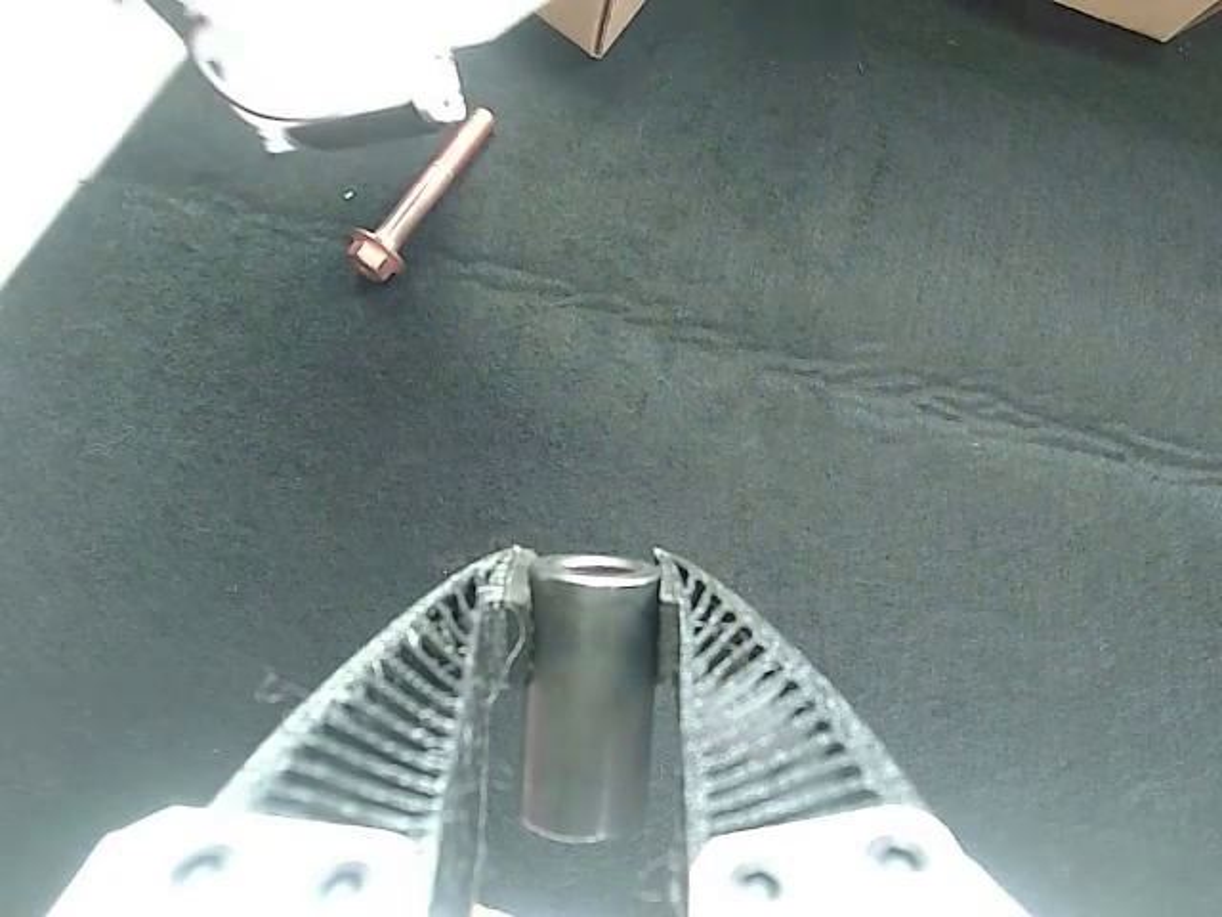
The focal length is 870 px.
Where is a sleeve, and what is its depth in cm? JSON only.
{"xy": [590, 696], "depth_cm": 13.2}
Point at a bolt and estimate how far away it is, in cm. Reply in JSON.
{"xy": [421, 195], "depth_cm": 32.3}
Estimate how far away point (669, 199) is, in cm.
34.4
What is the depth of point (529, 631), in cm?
13.3
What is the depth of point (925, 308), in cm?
35.3
